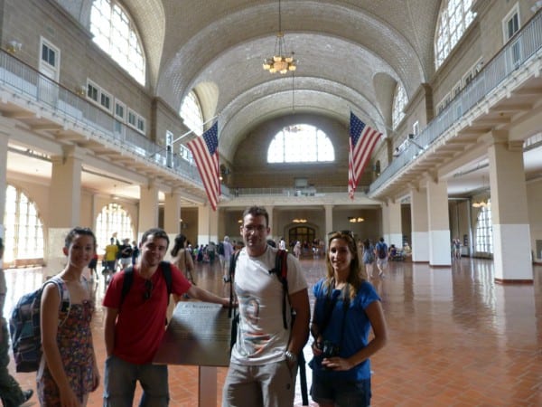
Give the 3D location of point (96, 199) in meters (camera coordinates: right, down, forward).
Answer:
(-11.55, -0.27, 23.70)

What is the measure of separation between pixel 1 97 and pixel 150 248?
8.84 m

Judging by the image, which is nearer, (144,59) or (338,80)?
(144,59)

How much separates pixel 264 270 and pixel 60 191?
41.3 ft

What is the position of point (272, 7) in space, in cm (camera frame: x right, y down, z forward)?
(8, -1157, 2123)

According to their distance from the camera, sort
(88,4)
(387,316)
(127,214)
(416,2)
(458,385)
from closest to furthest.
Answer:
(458,385), (387,316), (88,4), (416,2), (127,214)

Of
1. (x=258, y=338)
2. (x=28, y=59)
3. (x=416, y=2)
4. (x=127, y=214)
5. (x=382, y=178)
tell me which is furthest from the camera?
(x=127, y=214)

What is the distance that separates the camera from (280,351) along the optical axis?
6.59 feet

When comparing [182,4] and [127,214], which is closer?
[182,4]

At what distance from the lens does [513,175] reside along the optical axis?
36.7ft

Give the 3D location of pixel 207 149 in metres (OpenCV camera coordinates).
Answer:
(-1.98, -1.67, 11.15)

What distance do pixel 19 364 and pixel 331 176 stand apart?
127 ft

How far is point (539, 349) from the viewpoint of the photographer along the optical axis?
4.76 metres

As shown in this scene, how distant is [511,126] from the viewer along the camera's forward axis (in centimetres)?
1073

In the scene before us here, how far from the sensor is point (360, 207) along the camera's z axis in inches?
1283

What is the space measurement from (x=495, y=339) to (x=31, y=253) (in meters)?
21.5

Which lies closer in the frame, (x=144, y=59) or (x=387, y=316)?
(x=387, y=316)

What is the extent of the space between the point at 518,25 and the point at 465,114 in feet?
8.84

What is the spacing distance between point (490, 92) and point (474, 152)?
163 inches

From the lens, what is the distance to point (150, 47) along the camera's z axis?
19438 mm

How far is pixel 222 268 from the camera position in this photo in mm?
18672

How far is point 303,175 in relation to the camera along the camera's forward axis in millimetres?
39875

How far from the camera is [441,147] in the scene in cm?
1328
